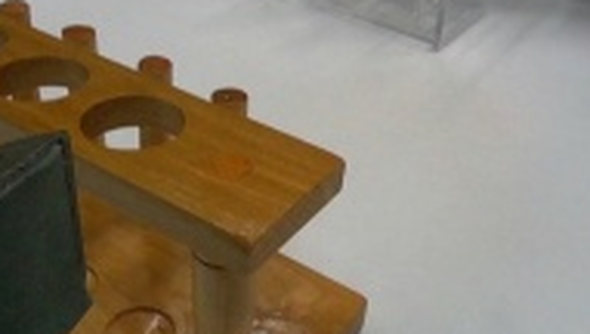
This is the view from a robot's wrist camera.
how far away is the point at 344,57 from the camera in this shot
(in inches)
Approximately 14.5 in.
Verify: the point at 100,239 has smaller depth from the camera than the point at 233,286.
no
Where along the depth axis is the point at 137,51, counting from the camera, in inches?
Close to 14.1 in.
The point at 100,307 further away than the point at 387,227?
no
the depth at the point at 332,236, in inches?
Its depth is about 9.9 in.
